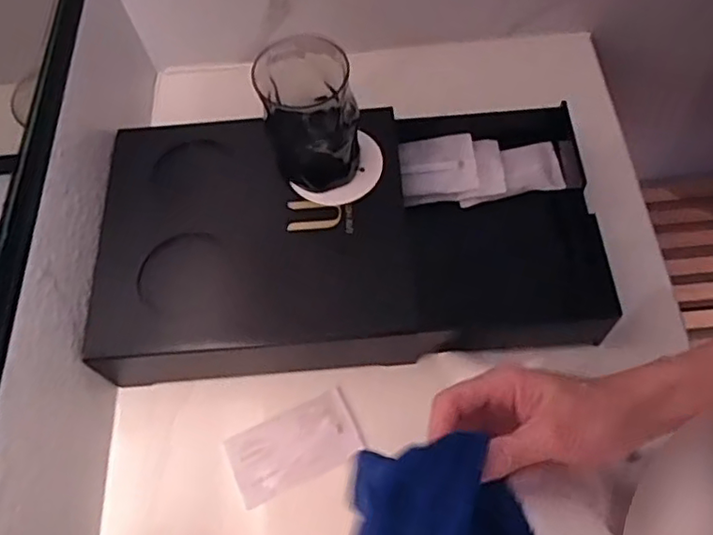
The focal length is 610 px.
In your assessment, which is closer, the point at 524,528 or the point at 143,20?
the point at 524,528

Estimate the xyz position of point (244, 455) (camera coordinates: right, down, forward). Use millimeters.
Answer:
(-93, 156, 514)

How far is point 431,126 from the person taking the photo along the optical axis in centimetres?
58.3

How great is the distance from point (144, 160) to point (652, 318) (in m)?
0.47

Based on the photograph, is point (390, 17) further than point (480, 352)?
Yes

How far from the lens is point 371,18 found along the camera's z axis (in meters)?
0.67

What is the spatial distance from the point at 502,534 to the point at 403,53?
0.51 m

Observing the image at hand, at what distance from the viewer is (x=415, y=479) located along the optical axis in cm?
31.5

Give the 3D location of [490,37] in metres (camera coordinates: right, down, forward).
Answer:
(0.152, -0.262, 0.694)

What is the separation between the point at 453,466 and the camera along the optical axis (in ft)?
1.05

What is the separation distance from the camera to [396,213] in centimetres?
55.5

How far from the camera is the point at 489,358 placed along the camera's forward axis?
52.2cm

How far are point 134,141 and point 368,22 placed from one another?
0.28 m

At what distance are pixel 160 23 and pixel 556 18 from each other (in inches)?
16.90

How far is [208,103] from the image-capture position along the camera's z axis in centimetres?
73.4

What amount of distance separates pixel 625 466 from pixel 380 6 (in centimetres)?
51.5

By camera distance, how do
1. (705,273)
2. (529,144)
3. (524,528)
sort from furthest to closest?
1. (705,273)
2. (529,144)
3. (524,528)

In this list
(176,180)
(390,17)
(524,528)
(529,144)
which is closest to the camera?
(524,528)

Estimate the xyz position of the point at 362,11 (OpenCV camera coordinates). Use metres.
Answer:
(0.007, -0.275, 0.660)

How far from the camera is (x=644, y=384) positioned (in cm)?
34.2

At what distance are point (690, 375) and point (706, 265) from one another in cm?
64.1

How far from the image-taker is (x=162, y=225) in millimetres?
530

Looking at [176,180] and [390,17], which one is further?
[390,17]
